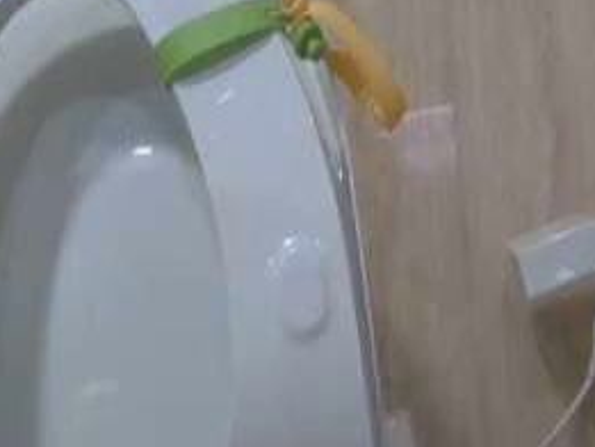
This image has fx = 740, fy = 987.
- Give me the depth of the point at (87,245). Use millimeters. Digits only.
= 582
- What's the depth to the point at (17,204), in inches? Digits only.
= 22.5
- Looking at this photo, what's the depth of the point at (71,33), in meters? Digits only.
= 0.573
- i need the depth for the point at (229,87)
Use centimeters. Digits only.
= 50.5
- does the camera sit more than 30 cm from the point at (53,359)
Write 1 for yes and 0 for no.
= 1
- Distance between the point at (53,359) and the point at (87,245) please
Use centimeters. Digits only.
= 6.8
